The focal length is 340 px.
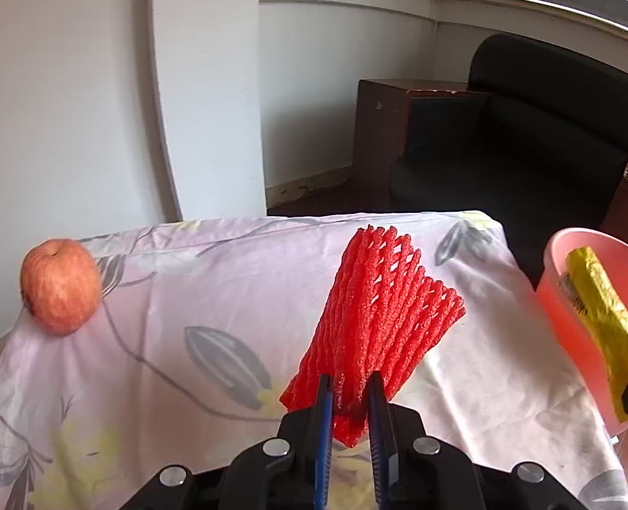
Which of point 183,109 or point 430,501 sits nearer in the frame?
point 430,501

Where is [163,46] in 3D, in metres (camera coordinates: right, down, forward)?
(-0.368, -0.506, 0.634)

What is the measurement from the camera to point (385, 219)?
0.330 m

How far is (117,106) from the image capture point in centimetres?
73.3

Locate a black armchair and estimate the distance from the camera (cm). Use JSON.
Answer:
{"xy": [546, 146], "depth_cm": 86.5}

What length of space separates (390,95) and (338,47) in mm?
529

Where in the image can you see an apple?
(60, 293)

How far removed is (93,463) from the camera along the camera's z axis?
15.0 cm

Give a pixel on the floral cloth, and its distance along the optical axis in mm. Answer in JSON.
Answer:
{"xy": [163, 343], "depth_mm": 232}

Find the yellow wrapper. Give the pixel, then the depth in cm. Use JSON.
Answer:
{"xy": [606, 311], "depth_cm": 11.1}

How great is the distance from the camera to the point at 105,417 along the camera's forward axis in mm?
180

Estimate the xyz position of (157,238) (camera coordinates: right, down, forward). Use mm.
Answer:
(-160, -21, 319)

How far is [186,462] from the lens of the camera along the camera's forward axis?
0.162 m

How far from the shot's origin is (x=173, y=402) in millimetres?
194

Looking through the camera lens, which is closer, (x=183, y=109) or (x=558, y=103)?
(x=183, y=109)

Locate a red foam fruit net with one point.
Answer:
(382,316)

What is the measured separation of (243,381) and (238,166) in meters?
0.829

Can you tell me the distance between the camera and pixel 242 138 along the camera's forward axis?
2.955 feet

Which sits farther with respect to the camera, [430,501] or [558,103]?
[558,103]

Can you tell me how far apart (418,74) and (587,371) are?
5.248 ft

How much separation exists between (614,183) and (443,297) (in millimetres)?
1023

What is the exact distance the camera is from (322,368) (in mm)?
120
